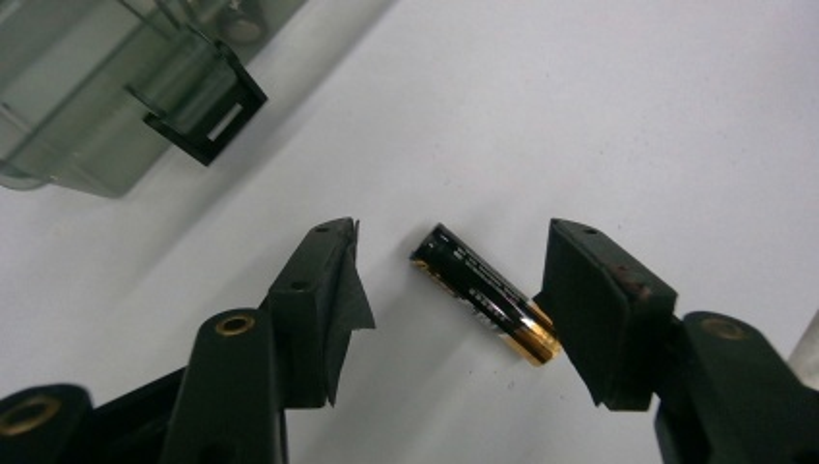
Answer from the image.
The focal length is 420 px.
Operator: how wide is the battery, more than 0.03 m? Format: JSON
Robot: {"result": false}
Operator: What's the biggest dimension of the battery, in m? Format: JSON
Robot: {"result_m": 0.049}
